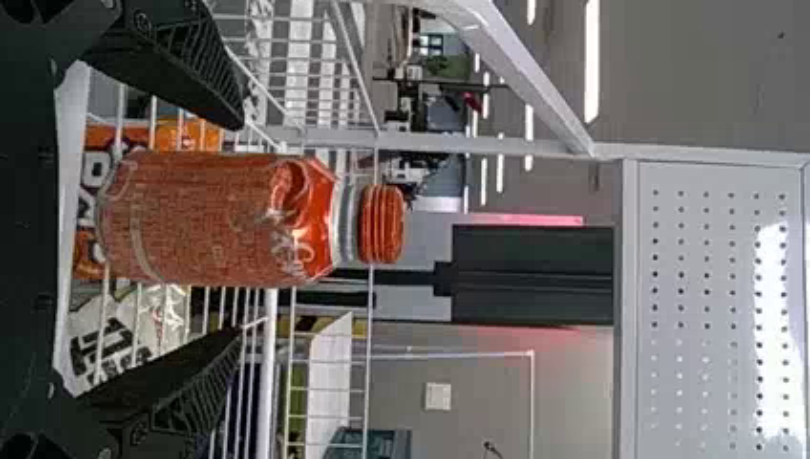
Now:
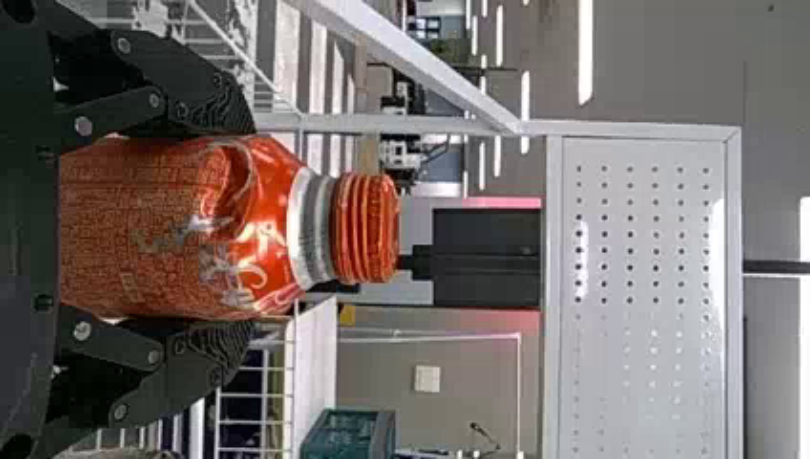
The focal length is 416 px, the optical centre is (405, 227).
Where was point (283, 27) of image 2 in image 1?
[296, 40]
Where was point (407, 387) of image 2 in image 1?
[418, 404]
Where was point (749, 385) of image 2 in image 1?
hidden
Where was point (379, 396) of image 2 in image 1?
[388, 415]
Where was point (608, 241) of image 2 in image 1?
[684, 266]
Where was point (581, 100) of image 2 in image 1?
[587, 119]
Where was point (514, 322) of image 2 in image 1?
[528, 340]
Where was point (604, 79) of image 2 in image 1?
[611, 98]
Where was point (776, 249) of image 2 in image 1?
hidden
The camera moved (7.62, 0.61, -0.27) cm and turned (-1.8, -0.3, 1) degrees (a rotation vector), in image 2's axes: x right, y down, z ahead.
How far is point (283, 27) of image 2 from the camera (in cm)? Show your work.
Same point in image 1: (296, 40)
Lens distortion: small
With the camera's turn undone = (296, 40) rotated by (1.8, 0.3, -1) degrees = (293, 26)
Disparity in x = 293 - 283 = 10 px
Pixels from centre = 293 - 405 = -112 px
Depth = (focal length * move right - pixels from centre * move ahead) / disparity = (416 * 7.62 - (-112) * (-0.27)) / 10 = (3169.92 - 30.24) / 10 = 3139.68 / 10 = 314.0 cm
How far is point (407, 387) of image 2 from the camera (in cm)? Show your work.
Same point in image 1: (418, 404)
Lens distortion: small
With the camera's turn undone = (418, 404) rotated by (1.8, 0.3, -1) degrees = (423, 389)
Disparity in x = 423 - 407 = 16 px
Pixels from centre = 423 - 405 = 18 px
Depth = (focal length * move right - pixels from centre * move ahead) / disparity = (416 * 7.62 - 18 * (-0.27)) / 16 = (3169.92 - (-4.86)) / 16 = 3174.78 / 16 = 198.4 cm
